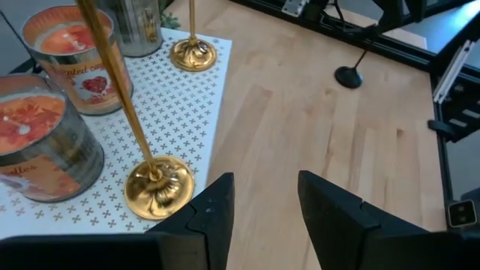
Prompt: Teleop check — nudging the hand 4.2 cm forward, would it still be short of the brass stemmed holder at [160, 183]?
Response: Yep.

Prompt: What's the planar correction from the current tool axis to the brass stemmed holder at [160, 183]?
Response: 8.7 cm left, then 6.3 cm down.

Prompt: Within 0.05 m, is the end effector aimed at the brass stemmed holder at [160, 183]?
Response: Nope.

